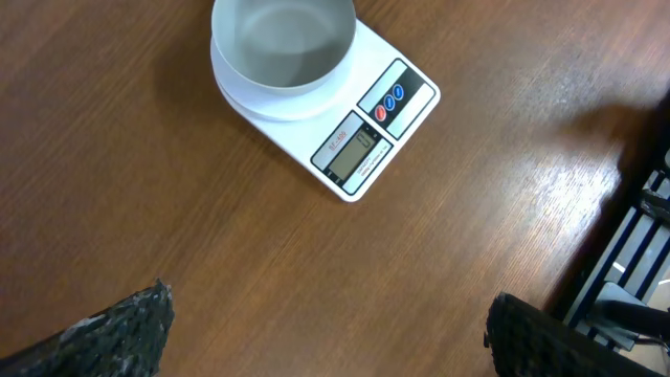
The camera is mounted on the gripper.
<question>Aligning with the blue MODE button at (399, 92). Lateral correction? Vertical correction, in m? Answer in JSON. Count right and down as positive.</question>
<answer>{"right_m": 0.065, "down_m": -0.008}</answer>
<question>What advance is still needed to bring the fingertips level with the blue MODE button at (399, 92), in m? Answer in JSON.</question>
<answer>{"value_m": 0.284}</answer>
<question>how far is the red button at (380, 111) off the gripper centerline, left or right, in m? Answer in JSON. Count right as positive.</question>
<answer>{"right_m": 0.045}</answer>
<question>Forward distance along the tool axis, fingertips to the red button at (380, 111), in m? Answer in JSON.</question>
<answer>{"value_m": 0.272}</answer>
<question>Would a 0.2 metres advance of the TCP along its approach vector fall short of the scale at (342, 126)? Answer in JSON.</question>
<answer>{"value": true}</answer>
